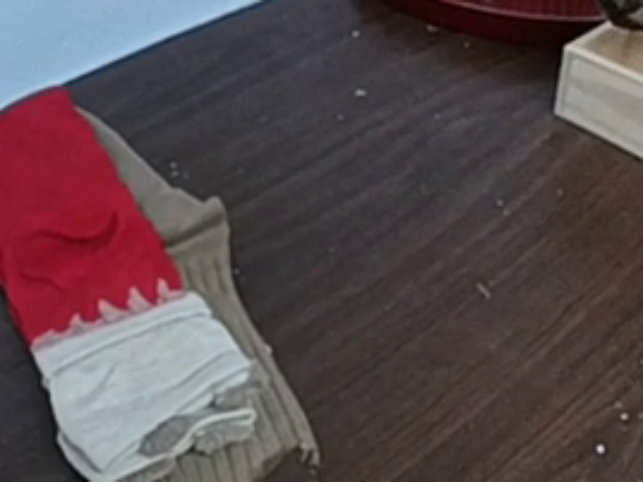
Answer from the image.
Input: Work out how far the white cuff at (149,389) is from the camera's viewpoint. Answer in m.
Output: 0.315 m
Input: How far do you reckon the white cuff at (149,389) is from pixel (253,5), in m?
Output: 0.410 m
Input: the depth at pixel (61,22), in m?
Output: 0.540 m
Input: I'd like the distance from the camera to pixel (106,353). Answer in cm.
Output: 32.6 cm
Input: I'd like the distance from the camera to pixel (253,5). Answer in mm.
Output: 638 mm
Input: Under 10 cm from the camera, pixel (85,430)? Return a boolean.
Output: false
